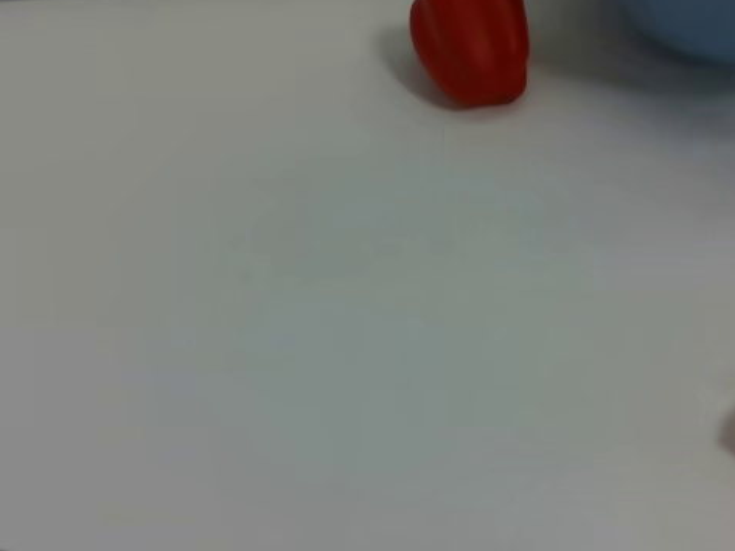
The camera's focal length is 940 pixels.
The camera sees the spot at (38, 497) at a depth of 41.2 centimetres.
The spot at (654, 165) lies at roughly 51.2 centimetres from the camera.
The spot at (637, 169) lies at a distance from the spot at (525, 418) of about 17.2 centimetres.
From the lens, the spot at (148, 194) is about 53.4 centimetres away.
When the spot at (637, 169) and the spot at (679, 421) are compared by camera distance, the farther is the spot at (637, 169).
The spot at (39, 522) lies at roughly 40.4 centimetres from the camera.
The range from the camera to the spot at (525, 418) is 41.4 centimetres.
